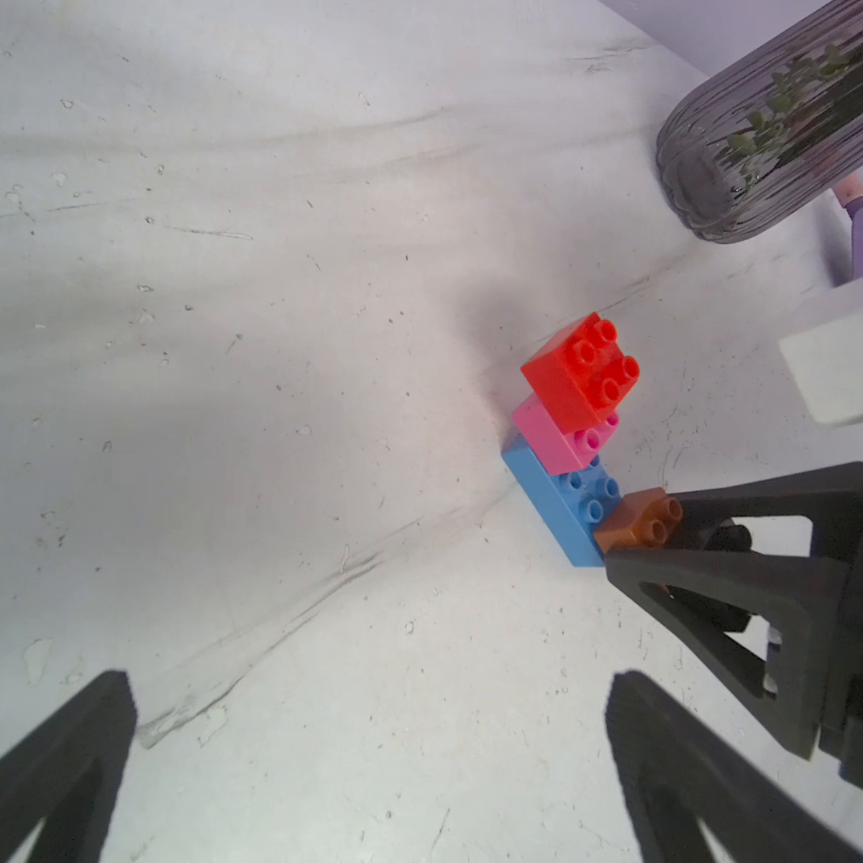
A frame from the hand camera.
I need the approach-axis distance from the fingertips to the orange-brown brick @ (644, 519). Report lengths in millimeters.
roughly 104 millimeters
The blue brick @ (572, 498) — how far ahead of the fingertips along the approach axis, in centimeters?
roughly 11.8 centimeters
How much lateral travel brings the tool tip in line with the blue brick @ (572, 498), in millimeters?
right by 88 millimeters
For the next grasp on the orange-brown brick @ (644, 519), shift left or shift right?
right
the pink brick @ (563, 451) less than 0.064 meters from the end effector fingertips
nope
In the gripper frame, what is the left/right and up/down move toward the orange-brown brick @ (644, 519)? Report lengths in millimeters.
right by 114 millimeters, then down by 38 millimeters
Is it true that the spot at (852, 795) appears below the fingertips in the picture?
yep
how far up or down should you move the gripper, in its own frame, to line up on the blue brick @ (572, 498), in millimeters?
down by 38 millimeters
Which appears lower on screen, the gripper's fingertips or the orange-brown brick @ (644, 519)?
the gripper's fingertips
